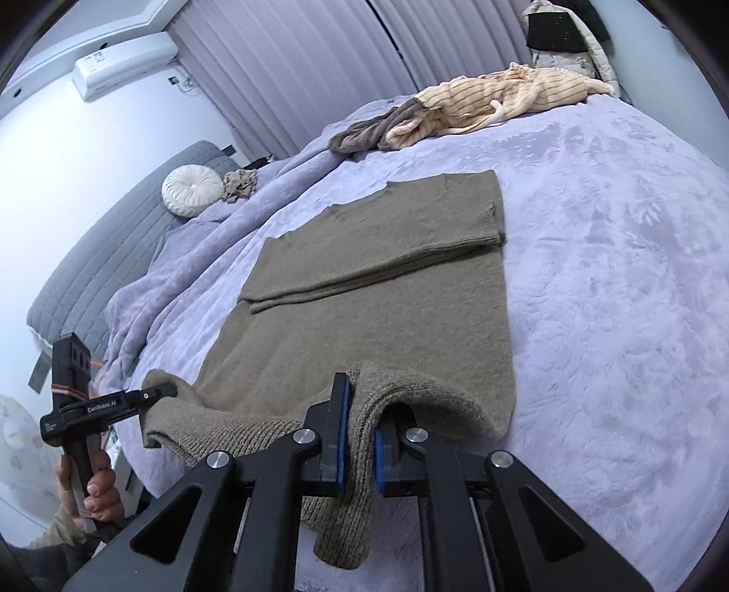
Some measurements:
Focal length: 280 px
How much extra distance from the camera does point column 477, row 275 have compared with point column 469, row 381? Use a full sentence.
Subtracting the depth of point column 469, row 381 from that of point column 477, row 275 gives 6 cm.
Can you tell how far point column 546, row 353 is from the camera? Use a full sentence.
Point column 546, row 353 appears at a camera distance of 16 cm.
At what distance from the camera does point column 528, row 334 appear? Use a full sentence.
Point column 528, row 334 sits 18 cm from the camera.
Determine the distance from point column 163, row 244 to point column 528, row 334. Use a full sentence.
The 3D distance between point column 163, row 244 and point column 528, row 334 comes to 150 cm.
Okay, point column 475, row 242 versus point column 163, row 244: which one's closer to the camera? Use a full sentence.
When point column 475, row 242 and point column 163, row 244 are compared by distance to the camera, the closer is point column 475, row 242.
